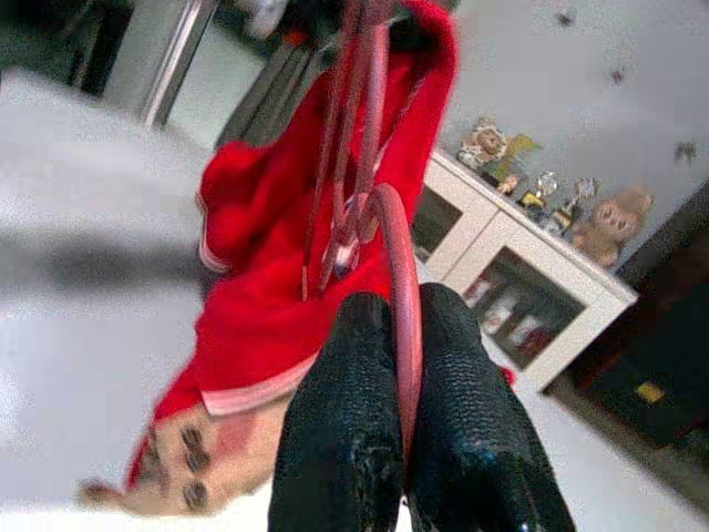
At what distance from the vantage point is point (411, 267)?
0.261 feet

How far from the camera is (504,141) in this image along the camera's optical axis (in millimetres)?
1387

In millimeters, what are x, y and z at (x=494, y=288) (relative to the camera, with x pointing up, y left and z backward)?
(-70, -370, -1171)

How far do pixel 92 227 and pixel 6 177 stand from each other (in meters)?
0.093

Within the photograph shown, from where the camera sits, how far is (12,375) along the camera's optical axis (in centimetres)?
25.9

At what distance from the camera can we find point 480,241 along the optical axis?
111.6cm

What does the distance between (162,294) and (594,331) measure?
100.2cm

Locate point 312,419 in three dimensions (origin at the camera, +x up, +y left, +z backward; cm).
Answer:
(-2.2, 0.6, -6.1)

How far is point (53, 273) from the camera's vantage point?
33.7cm

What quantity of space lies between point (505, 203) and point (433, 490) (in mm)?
1102

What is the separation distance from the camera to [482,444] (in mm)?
56

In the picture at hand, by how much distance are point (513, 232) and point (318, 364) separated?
3.596 feet

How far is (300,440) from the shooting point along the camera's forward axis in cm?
6.0

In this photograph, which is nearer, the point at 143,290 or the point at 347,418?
the point at 347,418

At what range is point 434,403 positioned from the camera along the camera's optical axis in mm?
63

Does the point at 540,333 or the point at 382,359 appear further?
the point at 540,333

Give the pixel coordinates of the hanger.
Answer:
(390, 238)
